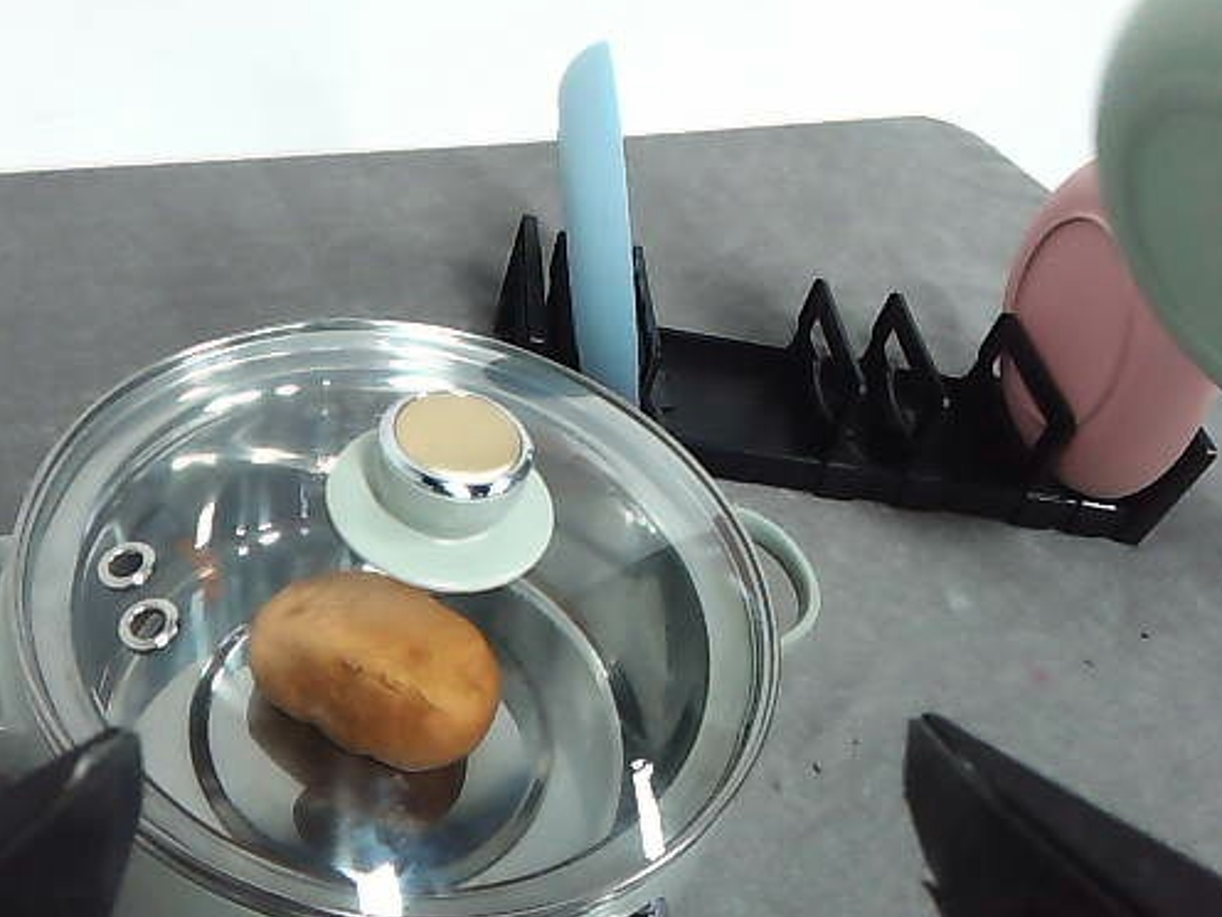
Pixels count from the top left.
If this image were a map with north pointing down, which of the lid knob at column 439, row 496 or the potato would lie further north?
the potato
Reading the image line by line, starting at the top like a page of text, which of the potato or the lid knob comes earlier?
the lid knob
